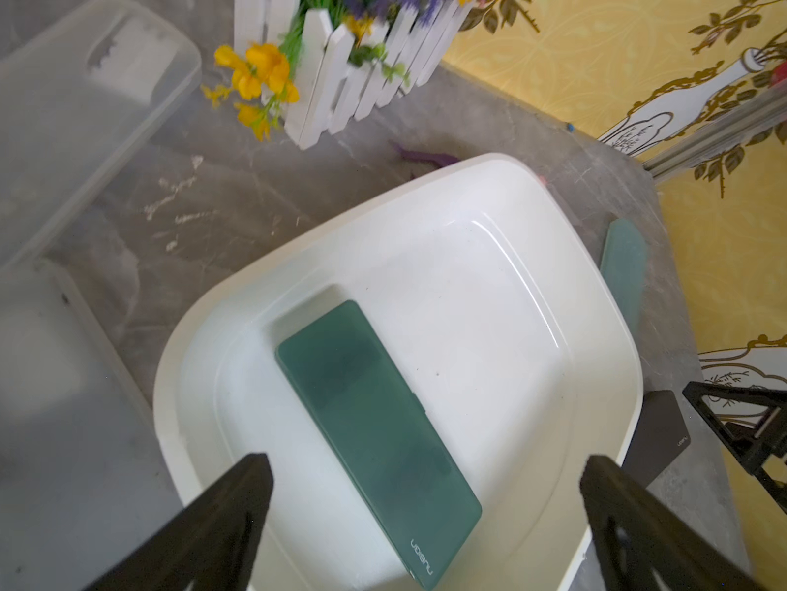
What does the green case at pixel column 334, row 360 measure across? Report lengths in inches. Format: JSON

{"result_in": 2.8}

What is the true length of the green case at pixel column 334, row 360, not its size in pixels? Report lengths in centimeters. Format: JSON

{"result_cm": 19.6}

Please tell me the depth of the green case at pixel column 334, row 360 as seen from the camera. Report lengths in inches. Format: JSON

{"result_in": 9.7}

